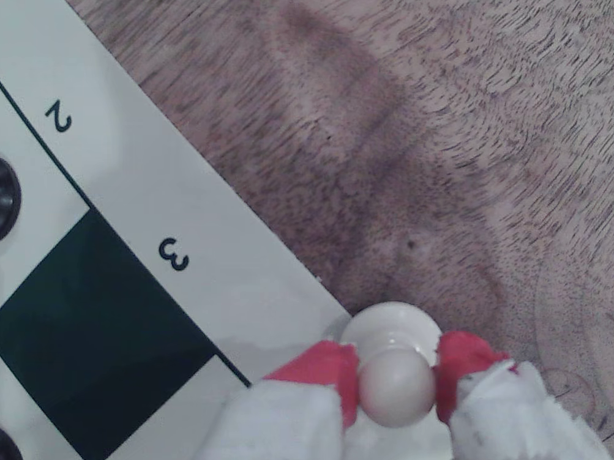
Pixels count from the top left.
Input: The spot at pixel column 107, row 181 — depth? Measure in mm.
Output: 141 mm
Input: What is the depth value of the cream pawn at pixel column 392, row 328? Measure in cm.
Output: 12.7 cm
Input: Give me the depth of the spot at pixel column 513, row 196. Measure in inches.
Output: 5.3 in
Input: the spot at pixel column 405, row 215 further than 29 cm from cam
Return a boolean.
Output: false
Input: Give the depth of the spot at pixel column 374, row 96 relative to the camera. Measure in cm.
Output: 13.8 cm
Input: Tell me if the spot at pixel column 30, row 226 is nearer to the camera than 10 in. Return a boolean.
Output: true
